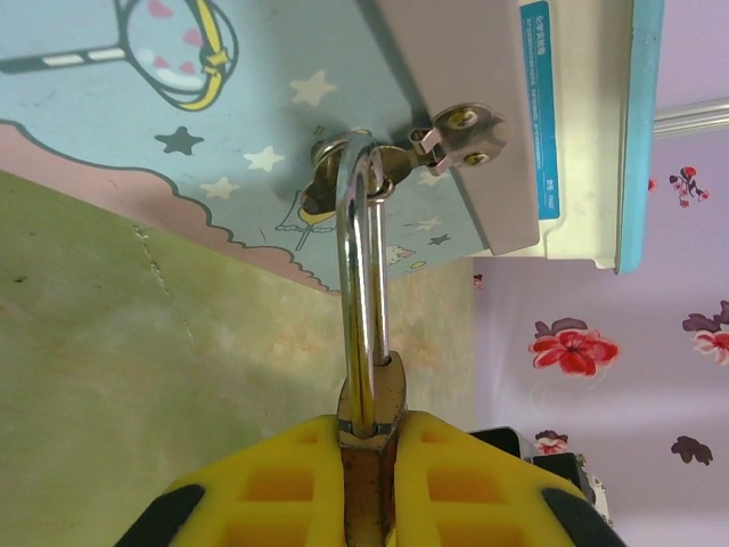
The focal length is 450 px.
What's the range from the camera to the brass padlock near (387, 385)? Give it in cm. 8.6
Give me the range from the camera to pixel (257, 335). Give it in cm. 16.6
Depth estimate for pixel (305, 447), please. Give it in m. 0.077
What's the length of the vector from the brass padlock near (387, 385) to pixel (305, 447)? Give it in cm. 1.9
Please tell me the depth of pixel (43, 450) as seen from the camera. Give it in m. 0.093
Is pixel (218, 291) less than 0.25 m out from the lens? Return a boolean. true
